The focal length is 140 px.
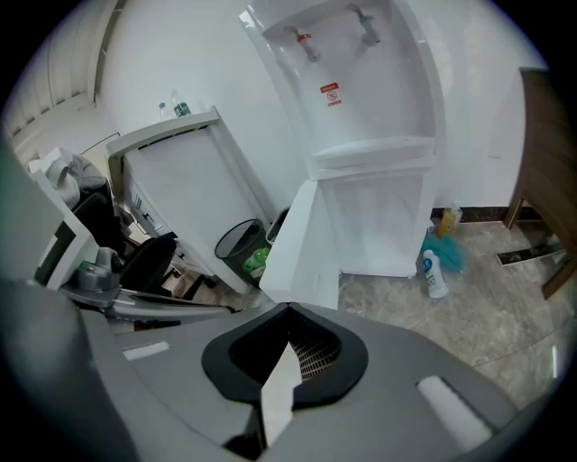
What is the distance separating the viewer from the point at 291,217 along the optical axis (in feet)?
0.701

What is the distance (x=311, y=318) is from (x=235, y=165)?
726 mm

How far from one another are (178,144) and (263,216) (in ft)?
1.822

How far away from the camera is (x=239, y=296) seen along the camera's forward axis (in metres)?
0.623

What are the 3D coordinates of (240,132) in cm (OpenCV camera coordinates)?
(-21.8, -45.1, 50.7)

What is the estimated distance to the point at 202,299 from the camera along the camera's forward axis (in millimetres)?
700

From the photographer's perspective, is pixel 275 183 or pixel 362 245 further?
pixel 275 183

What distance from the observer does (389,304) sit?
351mm

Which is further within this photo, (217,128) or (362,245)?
(217,128)

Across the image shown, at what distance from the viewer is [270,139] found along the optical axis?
500 mm

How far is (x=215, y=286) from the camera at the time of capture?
2.418 ft

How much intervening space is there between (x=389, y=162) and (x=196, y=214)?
624mm

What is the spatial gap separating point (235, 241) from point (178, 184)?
0.364 metres

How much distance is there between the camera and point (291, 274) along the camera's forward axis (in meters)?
0.133

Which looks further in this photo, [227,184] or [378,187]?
[227,184]

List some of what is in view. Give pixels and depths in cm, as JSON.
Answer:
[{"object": "open door", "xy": [302, 239], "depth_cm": 16.6}]

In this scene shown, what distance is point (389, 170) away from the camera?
21.7 cm

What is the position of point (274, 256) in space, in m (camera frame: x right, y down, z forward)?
(-0.018, 0.028, 0.160)
